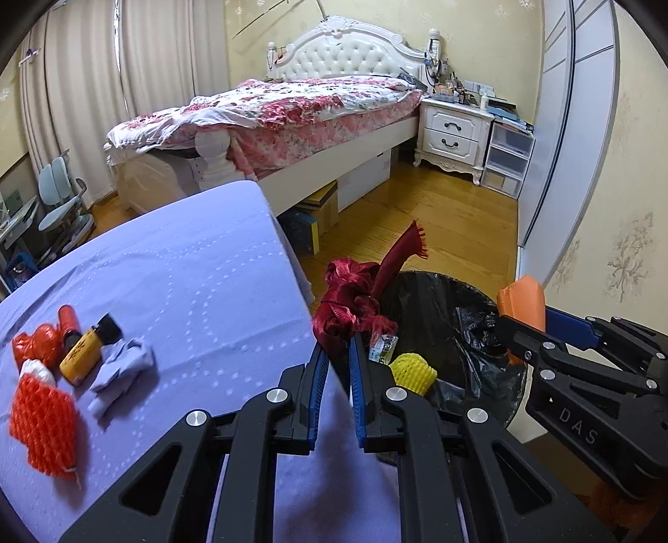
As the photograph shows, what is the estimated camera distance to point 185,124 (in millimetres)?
499

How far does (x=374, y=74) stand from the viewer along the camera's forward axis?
181.9 cm

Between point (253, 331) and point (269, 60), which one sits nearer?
point (253, 331)

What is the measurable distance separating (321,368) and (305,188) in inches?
38.41

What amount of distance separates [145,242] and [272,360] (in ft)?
0.74

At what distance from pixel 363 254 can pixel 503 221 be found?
3.104 feet

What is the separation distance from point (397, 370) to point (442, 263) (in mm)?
867

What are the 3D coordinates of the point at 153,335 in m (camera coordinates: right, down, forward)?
(-0.135, 0.046, 0.158)

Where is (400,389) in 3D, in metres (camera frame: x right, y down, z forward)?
(0.022, 0.038, 0.077)

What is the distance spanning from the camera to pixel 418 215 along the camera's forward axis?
4.457 ft

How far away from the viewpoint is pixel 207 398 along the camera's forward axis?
127 millimetres

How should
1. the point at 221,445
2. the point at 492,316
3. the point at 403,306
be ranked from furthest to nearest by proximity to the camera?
the point at 403,306
the point at 492,316
the point at 221,445

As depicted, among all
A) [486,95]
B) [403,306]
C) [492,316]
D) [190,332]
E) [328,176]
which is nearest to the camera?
[190,332]

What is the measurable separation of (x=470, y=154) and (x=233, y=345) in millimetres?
1949

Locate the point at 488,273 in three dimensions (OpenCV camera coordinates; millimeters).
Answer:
(683, 6, 1027)

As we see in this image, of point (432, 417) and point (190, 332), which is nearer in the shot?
point (432, 417)

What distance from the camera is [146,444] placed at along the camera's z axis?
0.10 m

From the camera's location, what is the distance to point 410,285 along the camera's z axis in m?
0.38

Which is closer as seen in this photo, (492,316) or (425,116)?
(492,316)

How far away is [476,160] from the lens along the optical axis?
156.5 centimetres

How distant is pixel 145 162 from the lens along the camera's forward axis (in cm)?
89.5

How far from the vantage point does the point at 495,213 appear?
1399mm

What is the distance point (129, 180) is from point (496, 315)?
6.648 feet
